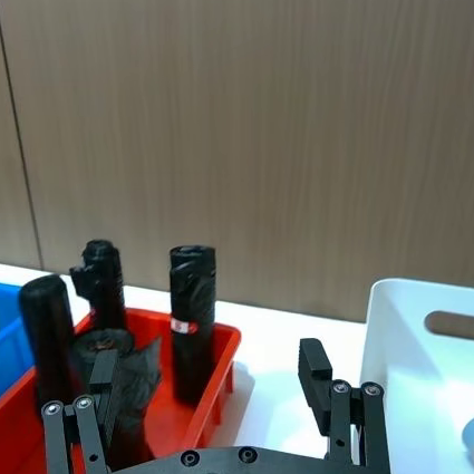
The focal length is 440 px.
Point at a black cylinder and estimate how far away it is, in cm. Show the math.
Position in the image: (193, 263)
Edge pixels: (192, 245), (192, 403)
Size in pixels = 403 − 245 = 158 px
Physical size ≈ 16.3 cm
Depth = focal length × physical size ÷ size in pixels = 440 × 16.3 ÷ 158 = 45.4 cm
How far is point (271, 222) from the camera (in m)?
0.585
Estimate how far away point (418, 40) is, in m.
0.454
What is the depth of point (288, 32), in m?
0.495
